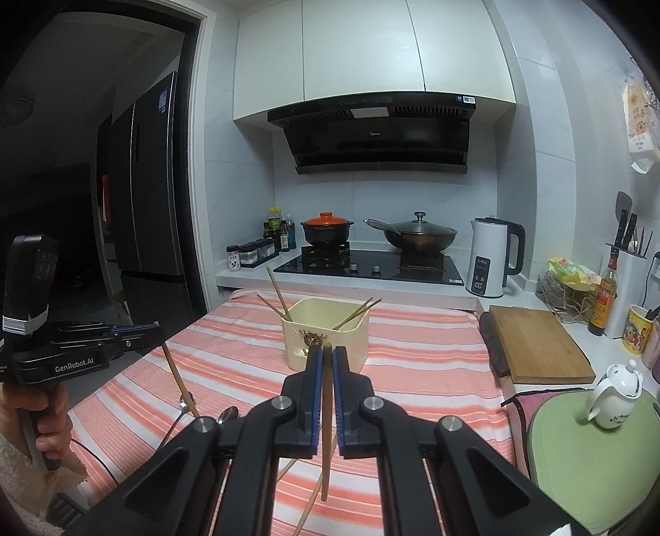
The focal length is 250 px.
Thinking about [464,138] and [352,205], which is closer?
[464,138]

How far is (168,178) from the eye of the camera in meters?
0.912

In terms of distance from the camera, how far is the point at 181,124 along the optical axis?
2.530ft

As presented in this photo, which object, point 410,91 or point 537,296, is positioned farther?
point 410,91

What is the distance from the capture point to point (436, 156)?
3.304ft

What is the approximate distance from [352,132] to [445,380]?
1080 mm

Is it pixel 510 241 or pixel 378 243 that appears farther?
pixel 378 243

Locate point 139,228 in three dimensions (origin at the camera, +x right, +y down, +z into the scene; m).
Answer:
(-1.034, -0.317, 1.108)

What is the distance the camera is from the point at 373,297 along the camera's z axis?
82.4 cm

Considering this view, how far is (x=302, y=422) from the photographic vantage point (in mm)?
72

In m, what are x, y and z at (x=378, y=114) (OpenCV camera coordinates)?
(0.232, -0.746, 0.910)

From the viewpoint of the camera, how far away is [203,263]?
981mm

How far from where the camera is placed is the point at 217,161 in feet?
3.131

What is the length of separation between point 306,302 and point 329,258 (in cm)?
55.2

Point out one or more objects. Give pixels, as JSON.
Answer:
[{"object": "teapot", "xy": [617, 406]}, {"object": "green mat", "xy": [590, 454]}, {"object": "wooden chopstick", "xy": [326, 433]}]

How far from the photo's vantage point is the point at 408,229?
944 mm

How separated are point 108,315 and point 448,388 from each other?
3.149 metres

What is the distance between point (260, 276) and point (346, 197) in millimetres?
667
